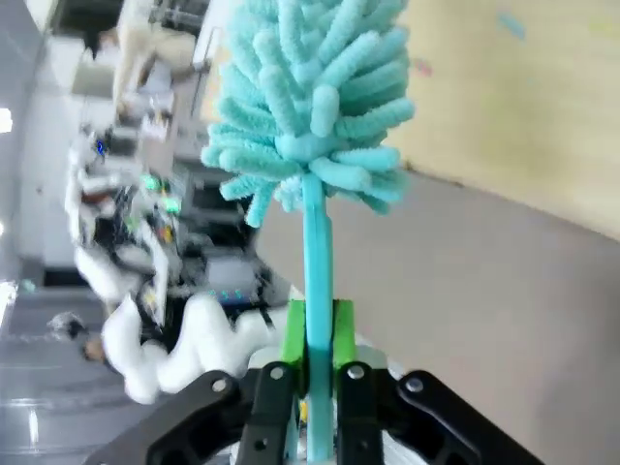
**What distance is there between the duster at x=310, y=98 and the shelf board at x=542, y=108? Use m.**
Estimated: 0.18 meters.

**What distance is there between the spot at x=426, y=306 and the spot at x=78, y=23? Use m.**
Estimated: 6.68 meters.

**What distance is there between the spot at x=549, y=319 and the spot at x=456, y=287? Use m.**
Estimated: 0.19 meters.

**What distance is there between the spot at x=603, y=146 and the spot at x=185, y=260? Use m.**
Estimated: 2.51 meters.

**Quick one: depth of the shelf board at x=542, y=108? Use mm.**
Close to 189 millimeters.

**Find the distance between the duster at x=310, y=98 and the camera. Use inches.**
Looks like 4 inches.

